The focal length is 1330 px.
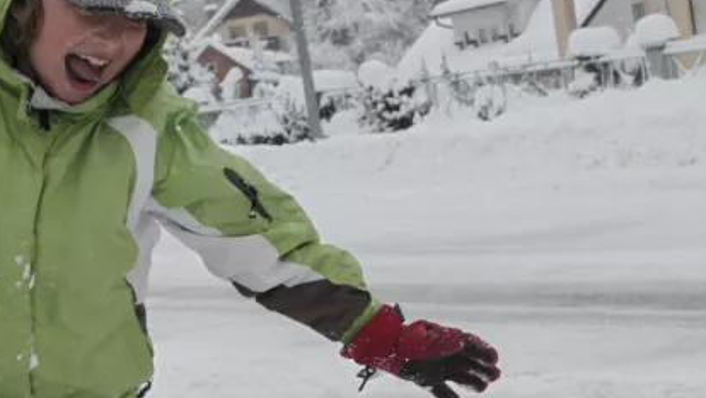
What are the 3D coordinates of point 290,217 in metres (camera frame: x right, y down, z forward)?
(-0.15, 0.05, 3.22)

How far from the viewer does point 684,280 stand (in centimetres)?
866

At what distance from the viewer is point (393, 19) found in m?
53.7

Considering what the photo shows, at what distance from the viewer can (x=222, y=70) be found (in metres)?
55.0

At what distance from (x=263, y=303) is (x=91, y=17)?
801 mm

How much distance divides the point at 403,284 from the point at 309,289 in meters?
7.17

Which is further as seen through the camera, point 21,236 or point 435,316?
point 435,316

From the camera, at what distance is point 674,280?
871cm

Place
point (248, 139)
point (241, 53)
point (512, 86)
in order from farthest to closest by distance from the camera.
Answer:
point (241, 53)
point (248, 139)
point (512, 86)

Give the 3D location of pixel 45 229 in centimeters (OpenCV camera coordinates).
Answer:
(-69, 7, 301)

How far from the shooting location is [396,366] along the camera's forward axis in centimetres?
315

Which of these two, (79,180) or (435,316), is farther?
(435,316)

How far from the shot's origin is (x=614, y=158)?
14.3 metres

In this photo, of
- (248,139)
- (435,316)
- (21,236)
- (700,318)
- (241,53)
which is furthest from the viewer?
(241,53)

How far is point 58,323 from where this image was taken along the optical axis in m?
3.04

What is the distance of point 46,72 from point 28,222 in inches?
13.9

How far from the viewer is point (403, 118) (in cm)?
2007

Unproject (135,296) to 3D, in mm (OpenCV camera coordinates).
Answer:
(-522, 235, 3218)

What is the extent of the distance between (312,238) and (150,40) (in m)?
0.62

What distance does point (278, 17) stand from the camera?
222 feet

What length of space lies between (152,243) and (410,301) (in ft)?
21.1

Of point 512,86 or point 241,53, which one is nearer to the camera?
point 512,86

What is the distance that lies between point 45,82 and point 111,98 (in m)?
0.16
